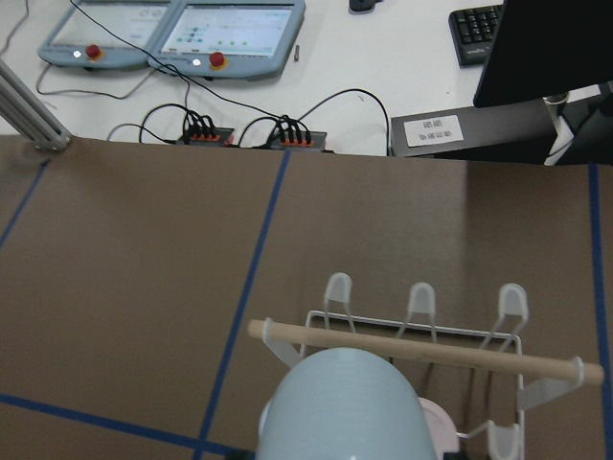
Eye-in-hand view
Depth estimate for the point at column 393, row 402, please. Report lengths in millimetres. A rough figure will do. Return JSON.
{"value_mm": 148}
I'd like the distance from the camera to the point at column 161, row 163. Report lengths in millimetres. A rough figure will do. Return JSON.
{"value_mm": 681}
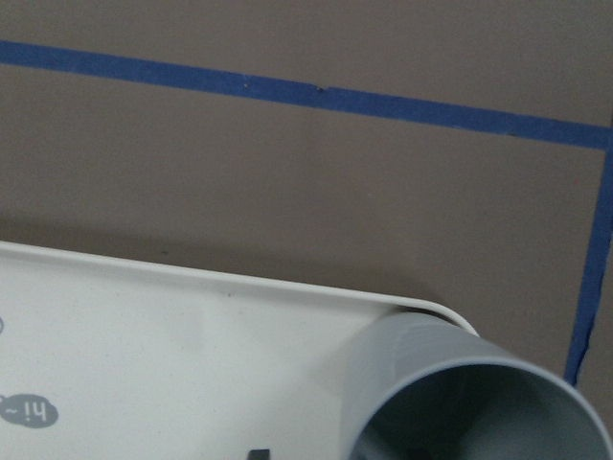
Depth estimate for the point at column 570, row 310, please. Report lengths in millimetres. A rough figure will do. Return JSON.
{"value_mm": 202}
I'd like the distance from the camera to the point at column 81, row 293. Report lengths in millimetres. A rough figure will do. Return JSON.
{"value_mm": 200}
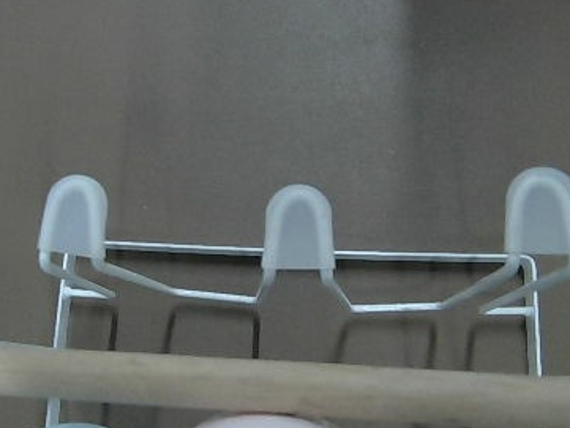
Depth estimate for the point at column 207, row 255, please. Report lengths in millimetres. A rough figure will do. Return JSON.
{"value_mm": 370}
I'd like the distance from the camera to the point at column 266, row 8. Report lengths in millimetres. A rough figure will do. Return JSON.
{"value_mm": 402}
